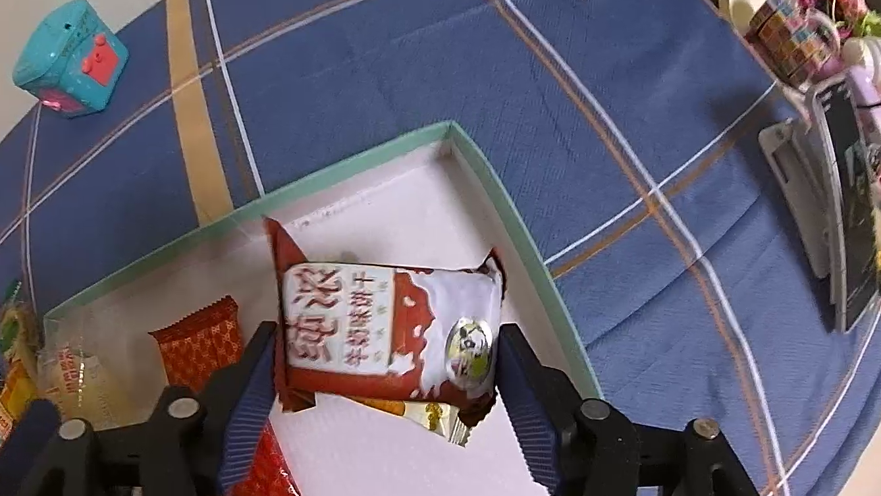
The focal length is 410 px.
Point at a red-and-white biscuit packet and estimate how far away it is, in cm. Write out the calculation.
Pixel: (378, 332)
Opposite edges: (281, 315), (496, 332)
Size in pixels = sqrt((496 - 281)**2 + (332 - 315)**2) = 216 px
Actual size ~ 6.1 cm
Distance = focal length * actual size / size in pixels = 410 * 6.1 / 216 = 11.6 cm
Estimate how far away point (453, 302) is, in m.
0.110
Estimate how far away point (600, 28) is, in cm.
23.2
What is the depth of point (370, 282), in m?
0.114
